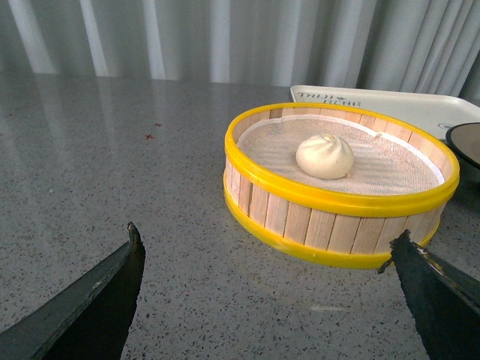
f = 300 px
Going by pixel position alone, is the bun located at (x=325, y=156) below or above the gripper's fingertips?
Above.

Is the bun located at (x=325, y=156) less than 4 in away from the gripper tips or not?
No.

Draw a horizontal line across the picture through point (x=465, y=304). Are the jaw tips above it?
Yes.

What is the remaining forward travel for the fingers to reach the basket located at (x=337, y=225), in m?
0.095 m.

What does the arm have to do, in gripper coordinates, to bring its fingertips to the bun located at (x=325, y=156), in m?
0.073 m right; 0.051 m down; 0.186 m forward.

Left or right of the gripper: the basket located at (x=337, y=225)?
Right.

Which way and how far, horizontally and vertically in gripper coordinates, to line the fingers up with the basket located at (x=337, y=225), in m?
0.062 m right; 0.064 m down.

